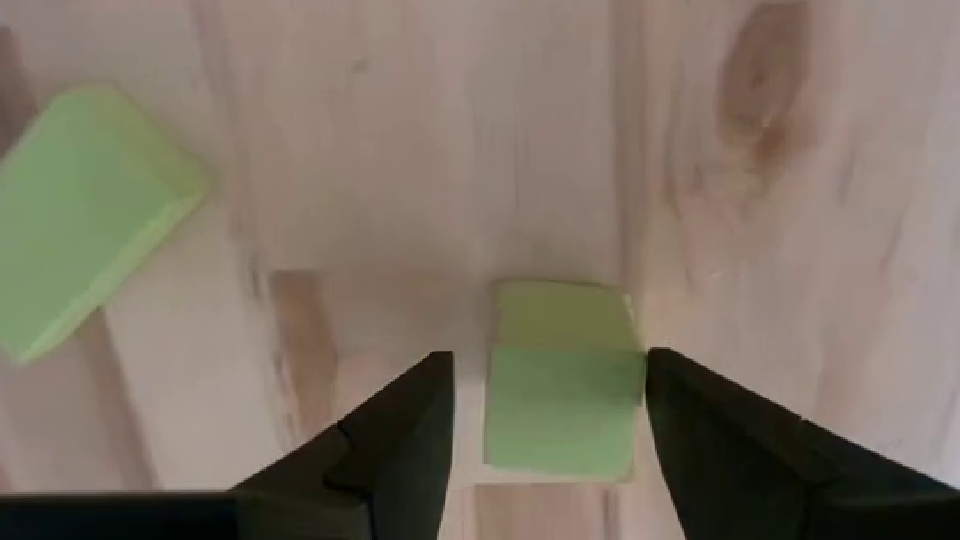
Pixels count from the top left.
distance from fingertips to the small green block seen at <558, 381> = 0.003 m.
